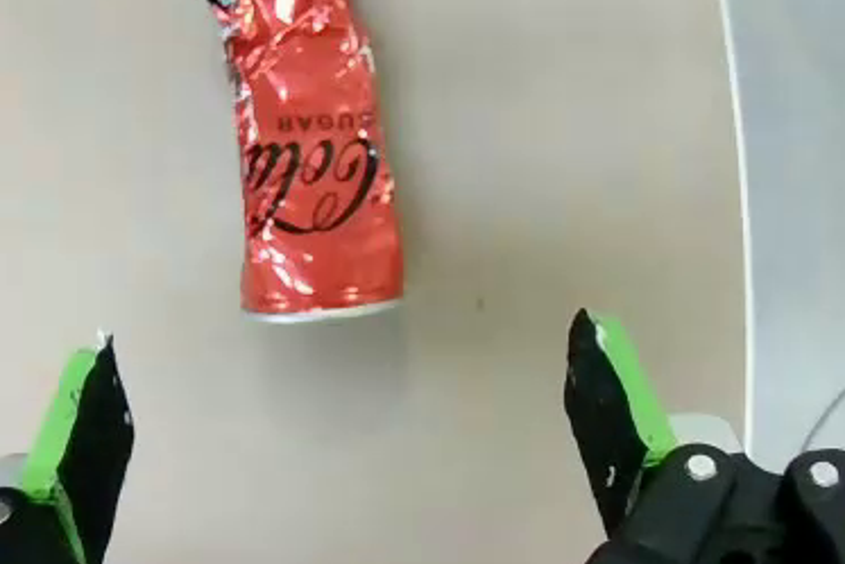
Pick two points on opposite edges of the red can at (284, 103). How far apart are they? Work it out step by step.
Physical size ≈ 4.2 cm
Opposite edges: (234, 111), (375, 89)
Size in pixels = √((375 − 234)² + (111 − 89)²) = 143 px
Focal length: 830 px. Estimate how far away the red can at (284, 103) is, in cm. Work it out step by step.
Depth = focal length × physical size ÷ size in pixels = 830 × 4.2 ÷ 143 = 24.4 cm
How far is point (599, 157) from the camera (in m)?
0.265
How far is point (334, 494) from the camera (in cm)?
27.7
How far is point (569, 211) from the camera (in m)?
0.266
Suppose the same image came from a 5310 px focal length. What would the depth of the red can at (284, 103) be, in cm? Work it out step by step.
Depth = focal length × physical size ÷ size in pixels = 5310 × 4.2 ÷ 143 = 156.0 cm
